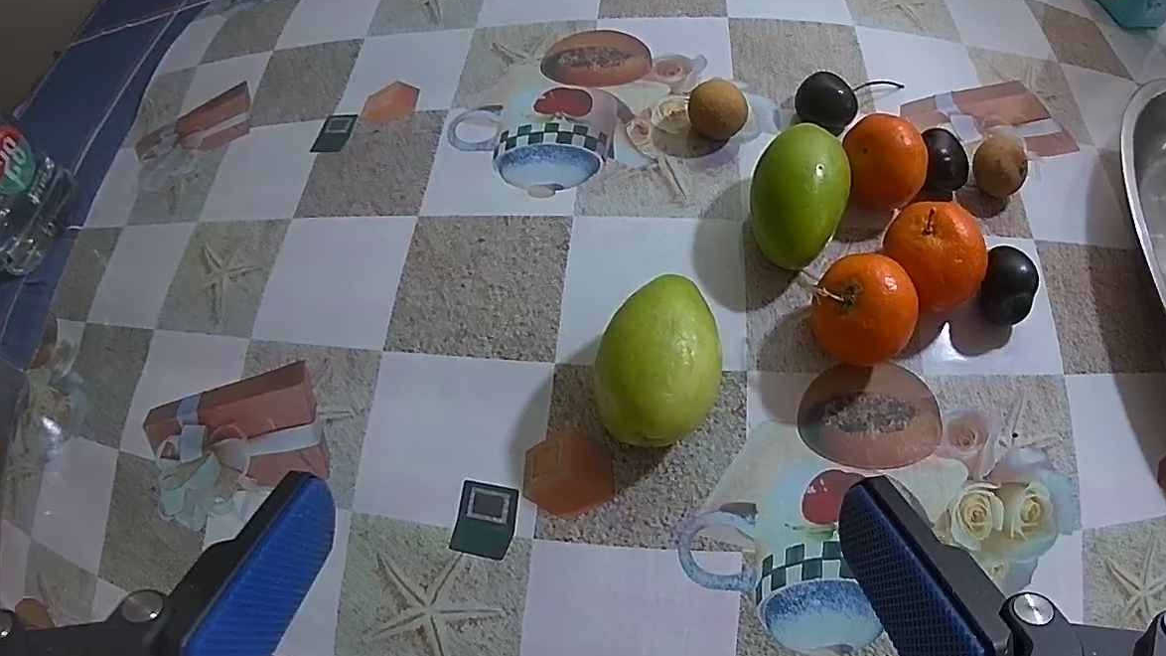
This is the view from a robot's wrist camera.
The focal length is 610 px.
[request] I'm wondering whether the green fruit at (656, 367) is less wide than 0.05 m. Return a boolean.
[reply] true
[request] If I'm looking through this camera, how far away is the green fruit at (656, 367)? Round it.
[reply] It's roughly 17 cm from the lens.
